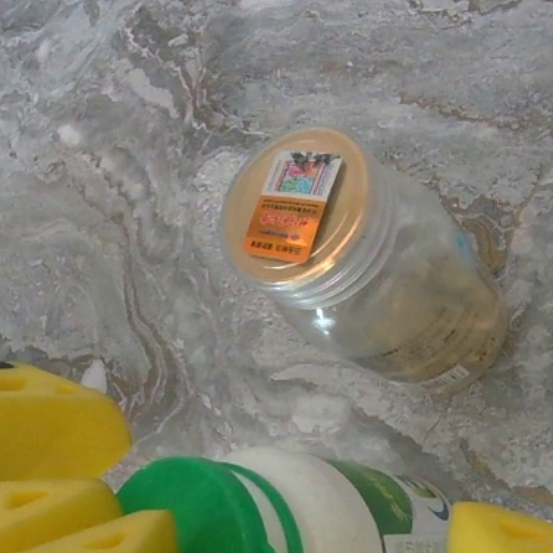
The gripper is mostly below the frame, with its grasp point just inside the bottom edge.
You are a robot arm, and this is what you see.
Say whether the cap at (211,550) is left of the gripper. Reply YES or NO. YES
